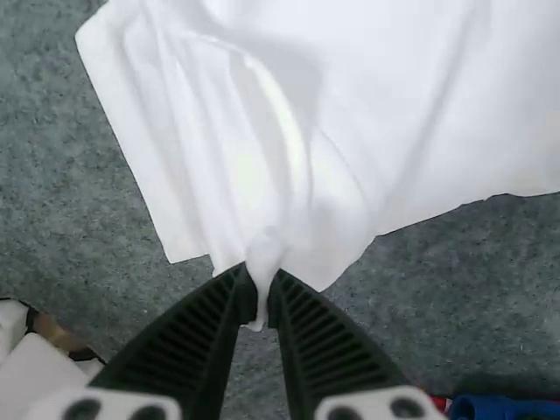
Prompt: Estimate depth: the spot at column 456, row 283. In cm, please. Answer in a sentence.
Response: The spot at column 456, row 283 sits 20.4 centimetres from the camera.

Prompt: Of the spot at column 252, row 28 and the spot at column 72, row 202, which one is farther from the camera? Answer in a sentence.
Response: From the camera's viewpoint, the farther of the spot at column 72, row 202 and the spot at column 252, row 28 is the spot at column 72, row 202.

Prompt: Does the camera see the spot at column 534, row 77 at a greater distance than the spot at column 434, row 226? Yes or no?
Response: No

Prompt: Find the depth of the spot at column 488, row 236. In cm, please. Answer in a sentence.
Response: The distance between the camera and the spot at column 488, row 236 comes out to 19.2 centimetres.

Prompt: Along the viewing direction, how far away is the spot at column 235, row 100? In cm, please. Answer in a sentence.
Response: Seen from the camera, the spot at column 235, row 100 lies at a depth of 15.3 centimetres.

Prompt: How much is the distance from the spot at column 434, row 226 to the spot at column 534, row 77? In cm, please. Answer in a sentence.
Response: Taking depth into account, the spot at column 434, row 226 and the spot at column 534, row 77 are 7.5 centimetres apart.

